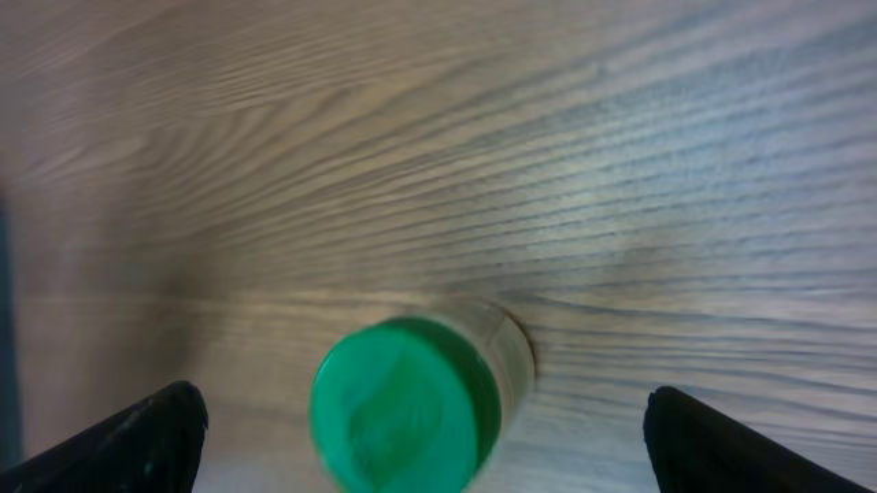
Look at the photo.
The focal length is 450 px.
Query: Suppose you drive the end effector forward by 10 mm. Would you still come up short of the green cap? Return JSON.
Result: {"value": true}
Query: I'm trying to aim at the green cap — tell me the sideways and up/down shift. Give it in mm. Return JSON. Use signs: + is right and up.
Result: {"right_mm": -9, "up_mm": -31}
